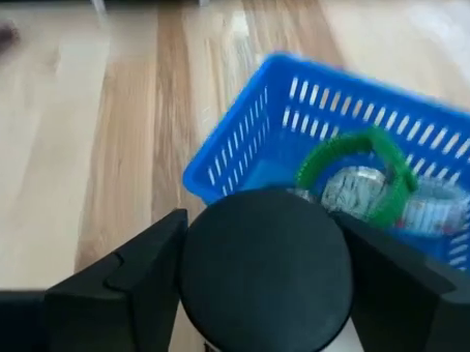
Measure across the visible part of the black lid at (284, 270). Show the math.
True size ≈ 4.3 cm
Edges: (180, 270), (350, 270)
Size in pixels = 350 − 180 = 170 px
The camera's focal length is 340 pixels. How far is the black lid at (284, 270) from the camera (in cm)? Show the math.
Depth = focal length × true size ÷ size in pixels = 340 × 4.3 ÷ 170 = 8.6 cm
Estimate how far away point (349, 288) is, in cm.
8.2
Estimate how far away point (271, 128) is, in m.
0.238
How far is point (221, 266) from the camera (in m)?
0.087
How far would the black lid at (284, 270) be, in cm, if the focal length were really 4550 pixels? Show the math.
Depth = focal length × true size ÷ size in pixels = 4550 × 4.3 ÷ 170 = 115.1 cm
